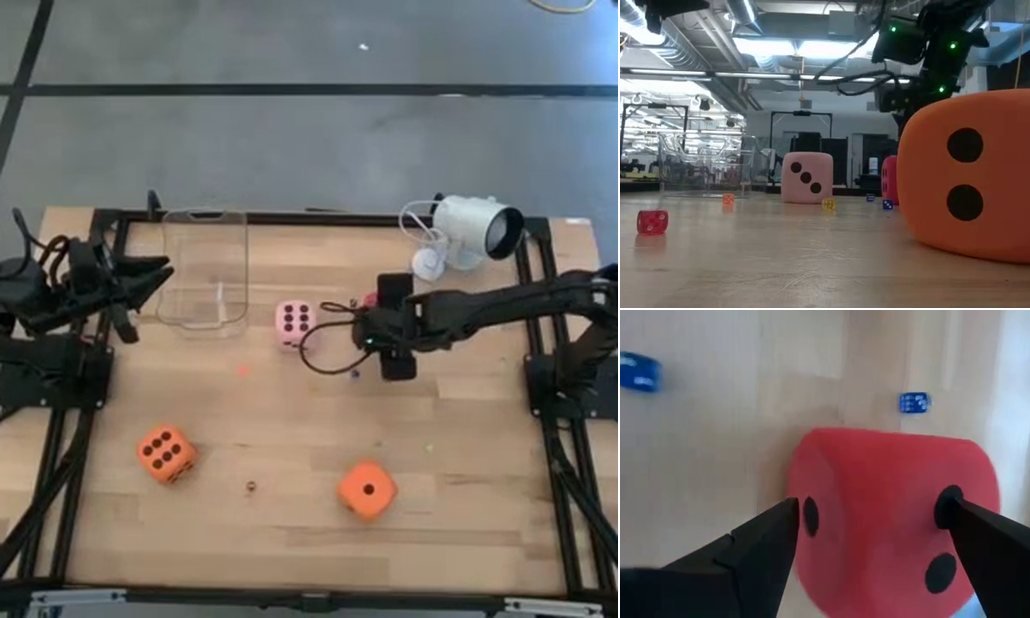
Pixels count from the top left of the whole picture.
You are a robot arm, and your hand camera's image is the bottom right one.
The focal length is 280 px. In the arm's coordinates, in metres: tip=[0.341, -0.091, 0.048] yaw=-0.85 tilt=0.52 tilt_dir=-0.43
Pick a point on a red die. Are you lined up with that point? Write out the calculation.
Red die: pixel (896, 515)
Spot straight below the gripper: (877, 509)
Error right in the picture ≈ -0.002 m
Error up in the picture ≈ 0.003 m
Picture right, in the arm's axes = (cos(yaw), sin(yaw)) = (cos(-0.85), sin(-0.85)) = (0.660, -0.751)
Picture up, in the arm's axes = (-sin(yaw), cos(yaw)) = (0.751, 0.660)
Move = error right × picture right + error up × picture up = -0.002 × (0.660, -0.751) + 0.003 × (0.751, 0.660) = (0.001, 0.003) m
New position = tip + move = (0.341, -0.091) + (0.001, 0.003) = (0.342, -0.088) m
Length of the move = √(0.001² + 0.003²) = 0.003 m
Lined up (within 0.02 m)? 0.003 < 0.02, so yes
